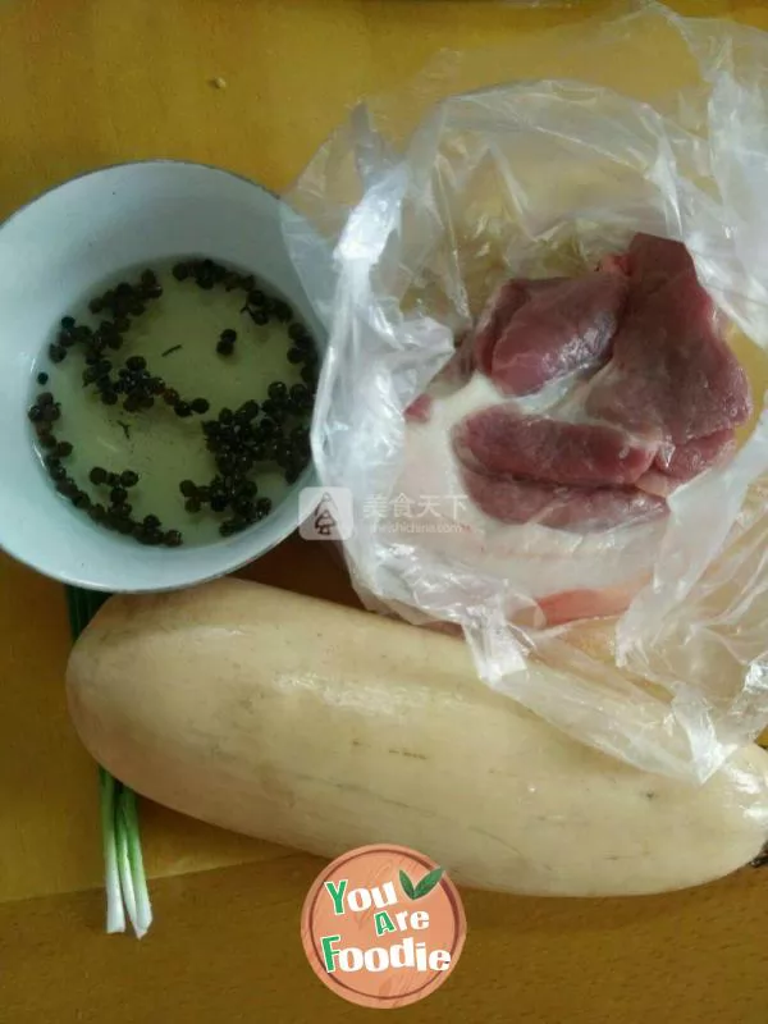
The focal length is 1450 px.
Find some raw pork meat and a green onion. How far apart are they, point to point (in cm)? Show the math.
Raw pork meat: pixel (577, 443), depth: about 51.7 cm
Green onion: pixel (115, 814), depth: about 53.8 cm
Difference across the image: about 21.7 cm
Depth difference = 53.8 - 51.7 = 2.1 cm
Distance = sqrt(difference across the image^2 + depth difference^2) = sqrt(21.7^2 + 2.1^2) = 21.8 cm
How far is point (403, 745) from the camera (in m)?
0.498
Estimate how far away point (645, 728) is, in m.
0.507
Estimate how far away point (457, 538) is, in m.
0.525
